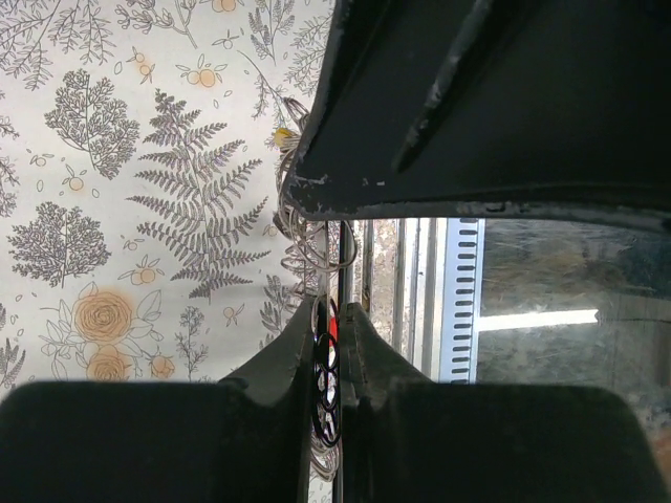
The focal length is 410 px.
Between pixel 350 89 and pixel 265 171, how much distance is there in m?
0.246

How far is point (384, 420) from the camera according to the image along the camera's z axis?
0.109 ft

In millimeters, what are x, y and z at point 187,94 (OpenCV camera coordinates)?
(-112, -120, 300)

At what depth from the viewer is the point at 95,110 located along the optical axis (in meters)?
0.285

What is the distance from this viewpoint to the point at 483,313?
0.386 metres

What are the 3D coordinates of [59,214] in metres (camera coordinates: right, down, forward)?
(-0.197, -0.030, 0.285)

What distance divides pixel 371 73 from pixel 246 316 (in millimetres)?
273

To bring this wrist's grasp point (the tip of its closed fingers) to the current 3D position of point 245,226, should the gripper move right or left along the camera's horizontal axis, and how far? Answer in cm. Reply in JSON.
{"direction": "left", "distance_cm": 6.9}

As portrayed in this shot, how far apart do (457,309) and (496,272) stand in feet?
0.172

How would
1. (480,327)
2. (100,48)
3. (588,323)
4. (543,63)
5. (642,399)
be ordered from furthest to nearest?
1. (642,399)
2. (588,323)
3. (480,327)
4. (100,48)
5. (543,63)

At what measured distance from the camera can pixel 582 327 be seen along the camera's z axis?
1.378 ft

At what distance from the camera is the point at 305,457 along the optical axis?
0.063 metres

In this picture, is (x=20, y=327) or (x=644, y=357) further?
(x=644, y=357)

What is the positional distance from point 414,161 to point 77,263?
0.961 ft

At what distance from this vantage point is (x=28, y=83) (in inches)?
10.74

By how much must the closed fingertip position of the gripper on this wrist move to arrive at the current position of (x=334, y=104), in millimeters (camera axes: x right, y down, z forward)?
(3, -52, -61)

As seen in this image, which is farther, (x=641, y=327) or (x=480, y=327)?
(x=641, y=327)

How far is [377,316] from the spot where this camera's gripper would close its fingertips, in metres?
0.215

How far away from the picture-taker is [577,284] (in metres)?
0.413

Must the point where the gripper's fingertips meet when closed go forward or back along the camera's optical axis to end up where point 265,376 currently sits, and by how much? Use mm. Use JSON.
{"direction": "back", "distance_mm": 71}

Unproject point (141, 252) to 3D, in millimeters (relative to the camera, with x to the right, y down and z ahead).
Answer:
(-147, -4, 302)

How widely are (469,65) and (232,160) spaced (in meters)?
0.270

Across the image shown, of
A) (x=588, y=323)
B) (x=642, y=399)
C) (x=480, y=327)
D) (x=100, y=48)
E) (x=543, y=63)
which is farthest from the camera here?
(x=642, y=399)

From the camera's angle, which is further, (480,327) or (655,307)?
(655,307)

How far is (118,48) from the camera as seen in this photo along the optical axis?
28.5cm

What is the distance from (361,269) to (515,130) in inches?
11.19

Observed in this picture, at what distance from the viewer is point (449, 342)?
37.9 centimetres
